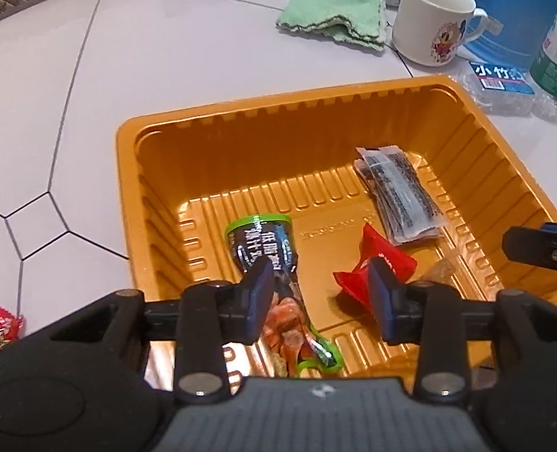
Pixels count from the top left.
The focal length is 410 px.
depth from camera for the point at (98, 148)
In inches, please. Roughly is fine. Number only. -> 13
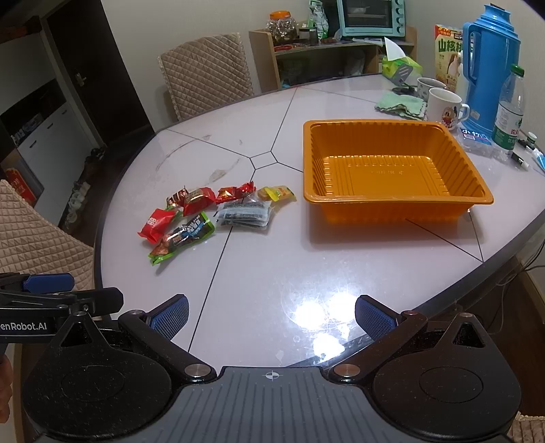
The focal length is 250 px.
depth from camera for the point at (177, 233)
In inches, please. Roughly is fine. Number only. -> 14
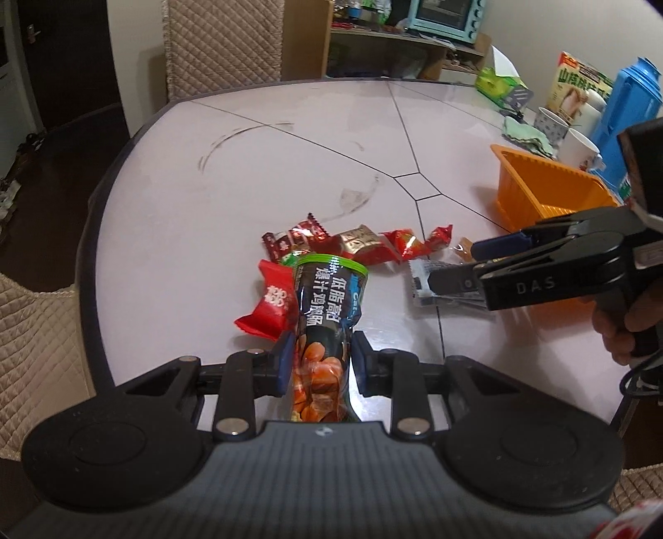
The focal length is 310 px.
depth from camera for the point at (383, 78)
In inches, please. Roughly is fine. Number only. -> 25
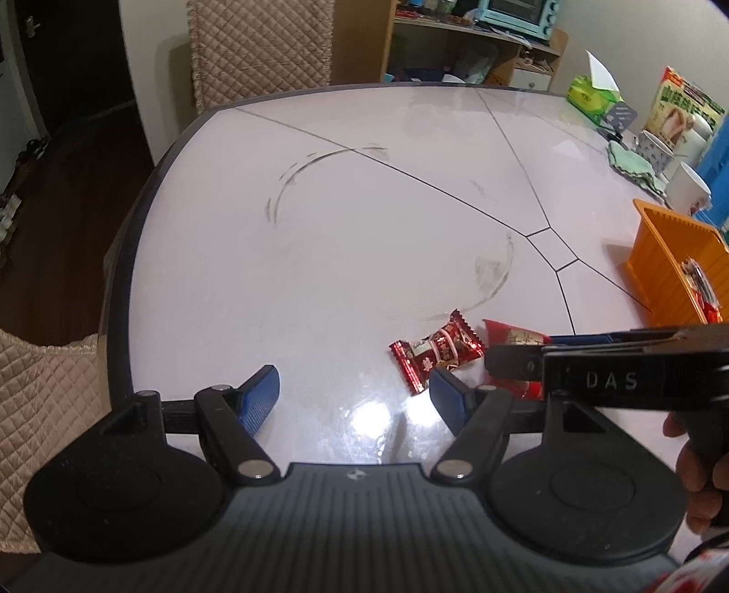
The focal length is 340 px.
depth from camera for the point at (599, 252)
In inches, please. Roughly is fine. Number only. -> 12
